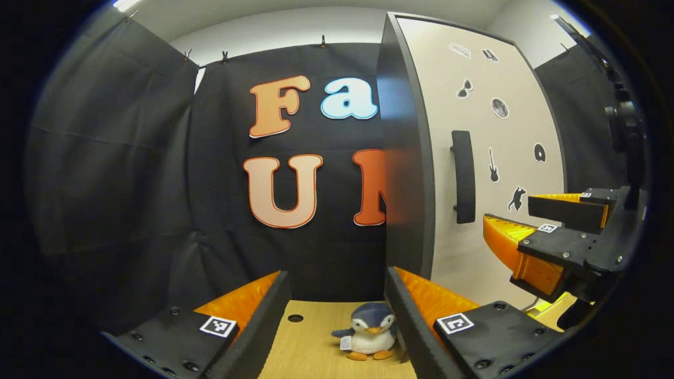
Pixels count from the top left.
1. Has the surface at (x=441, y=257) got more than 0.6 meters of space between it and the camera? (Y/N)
N
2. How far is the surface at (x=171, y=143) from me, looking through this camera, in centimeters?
approximately 67.7 centimeters
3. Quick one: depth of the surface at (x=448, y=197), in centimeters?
approximately 28.1 centimeters
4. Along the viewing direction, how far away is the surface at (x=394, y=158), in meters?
approximately 0.478 meters
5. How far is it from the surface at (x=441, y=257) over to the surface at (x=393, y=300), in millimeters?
approximately 206 millimeters
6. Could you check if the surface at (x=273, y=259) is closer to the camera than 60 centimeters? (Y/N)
N
